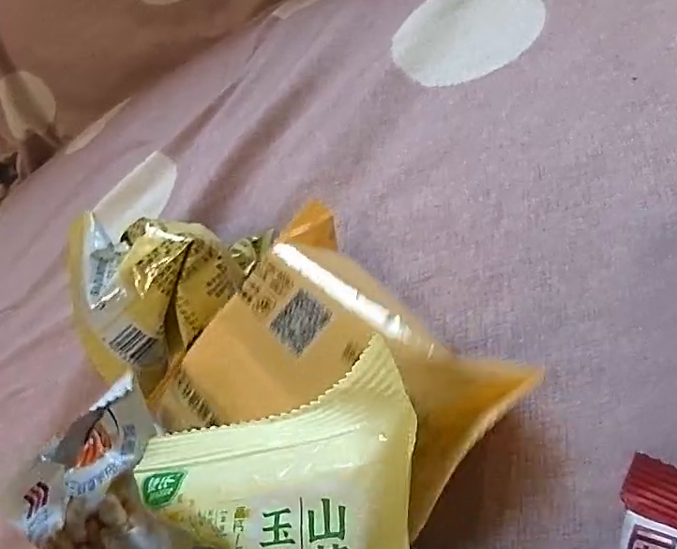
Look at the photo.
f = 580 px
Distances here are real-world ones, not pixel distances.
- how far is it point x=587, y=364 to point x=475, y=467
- The segment joining point x=587, y=364 and point x=475, y=467 has a length of 36 millimetres.
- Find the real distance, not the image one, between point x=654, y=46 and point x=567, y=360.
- From point x=654, y=46 to point x=567, y=360 it is 123 millimetres.
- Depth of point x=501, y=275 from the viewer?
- The distance from the camera to point x=501, y=275 is 151 millimetres.
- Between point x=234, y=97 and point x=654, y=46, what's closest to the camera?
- Comparing point x=234, y=97 and point x=654, y=46, the smaller distance from the camera belongs to point x=654, y=46.
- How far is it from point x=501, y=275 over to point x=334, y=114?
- The actual distance between point x=501, y=275 and point x=334, y=114 is close to 114 millimetres.
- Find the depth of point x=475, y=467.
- Along the camera's viewing axis, point x=475, y=467 is 124 millimetres out.
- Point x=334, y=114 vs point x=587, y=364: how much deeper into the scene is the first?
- Depth-wise, point x=334, y=114 exceeds point x=587, y=364 by 109 millimetres.
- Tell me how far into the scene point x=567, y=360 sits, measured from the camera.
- Judging by eye, point x=567, y=360 is 127 millimetres from the camera.
